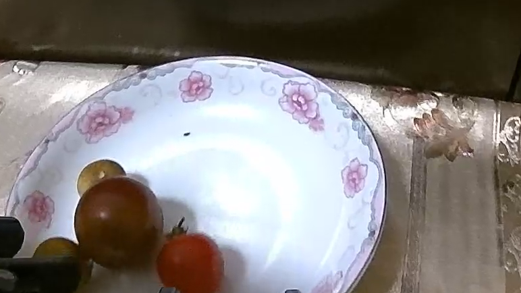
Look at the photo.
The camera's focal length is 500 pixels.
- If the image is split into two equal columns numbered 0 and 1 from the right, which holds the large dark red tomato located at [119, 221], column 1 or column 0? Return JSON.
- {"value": "column 1"}
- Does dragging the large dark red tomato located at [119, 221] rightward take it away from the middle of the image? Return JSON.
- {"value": "no"}
